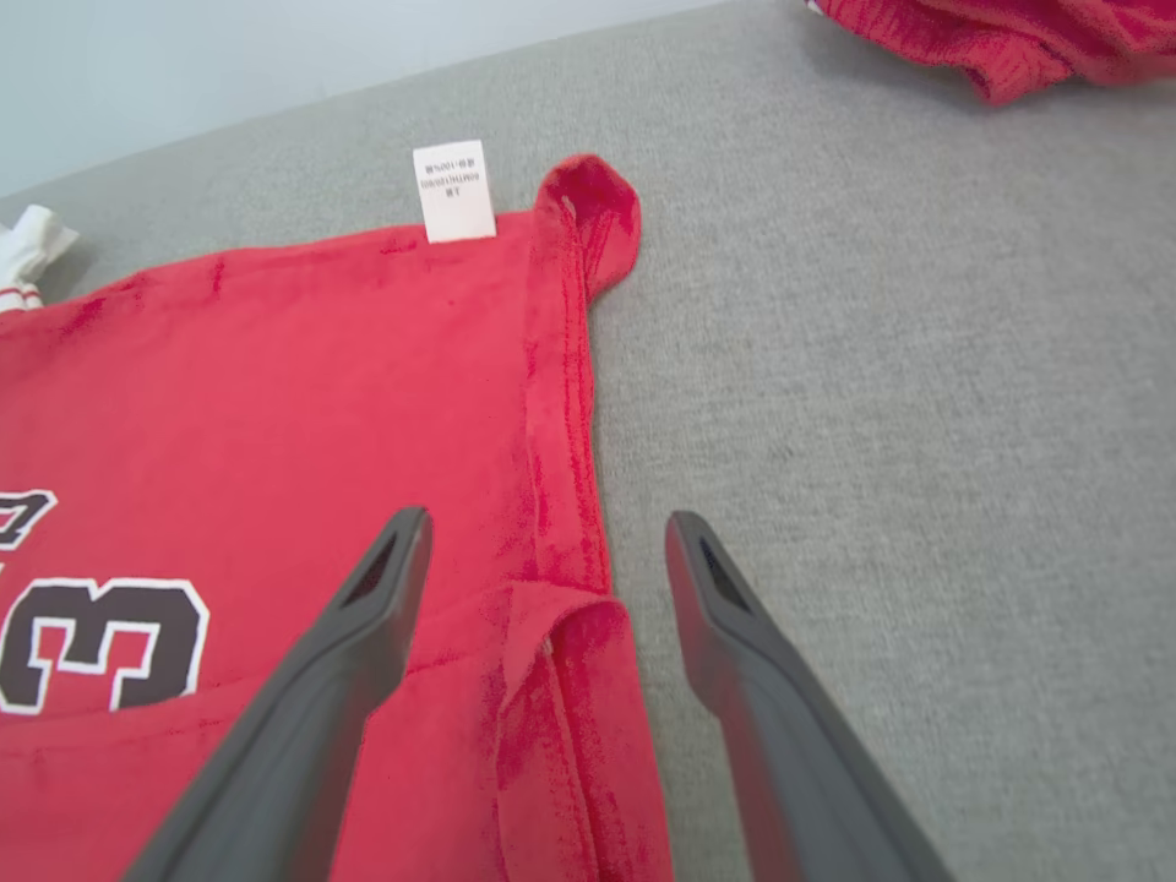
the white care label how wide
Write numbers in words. Twenty-six millimetres.
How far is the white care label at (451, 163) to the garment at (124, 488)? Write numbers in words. One hundred sixty-five millimetres.
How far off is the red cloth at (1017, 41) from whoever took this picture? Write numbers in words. Two hundred three millimetres.
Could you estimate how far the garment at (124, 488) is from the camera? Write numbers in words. Two hundred eleven millimetres.
